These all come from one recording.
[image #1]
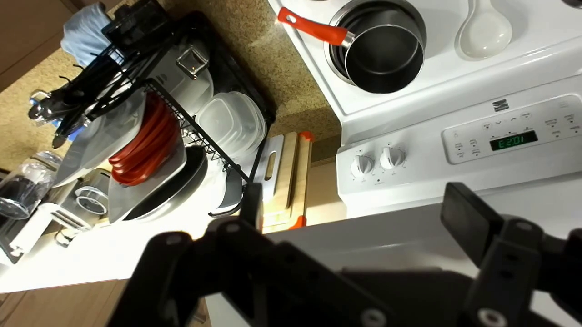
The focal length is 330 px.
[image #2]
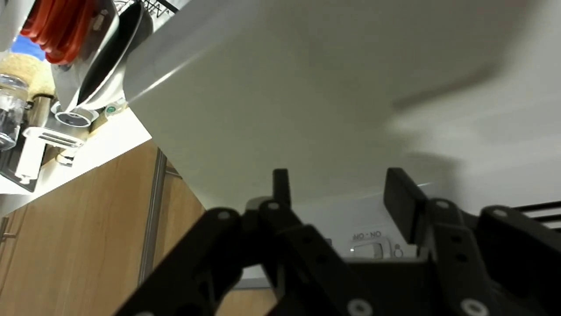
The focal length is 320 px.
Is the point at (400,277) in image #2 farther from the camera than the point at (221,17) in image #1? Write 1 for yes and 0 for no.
0
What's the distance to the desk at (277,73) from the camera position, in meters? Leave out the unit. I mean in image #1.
0.926
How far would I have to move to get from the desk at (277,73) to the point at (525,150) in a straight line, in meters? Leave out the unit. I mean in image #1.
0.610
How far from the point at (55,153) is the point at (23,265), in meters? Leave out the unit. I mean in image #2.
1.310
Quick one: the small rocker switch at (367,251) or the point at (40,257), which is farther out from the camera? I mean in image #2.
point at (40,257)
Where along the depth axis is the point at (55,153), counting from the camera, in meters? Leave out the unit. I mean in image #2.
1.745
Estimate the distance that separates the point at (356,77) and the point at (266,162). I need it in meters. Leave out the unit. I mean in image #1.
0.343
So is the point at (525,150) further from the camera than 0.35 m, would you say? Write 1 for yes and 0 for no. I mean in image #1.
1
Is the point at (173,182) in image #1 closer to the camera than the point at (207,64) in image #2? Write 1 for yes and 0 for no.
0
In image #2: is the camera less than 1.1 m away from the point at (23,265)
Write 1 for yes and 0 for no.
1
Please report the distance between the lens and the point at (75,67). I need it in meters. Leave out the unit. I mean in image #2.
0.560
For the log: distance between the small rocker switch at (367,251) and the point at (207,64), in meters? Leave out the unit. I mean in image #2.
0.160
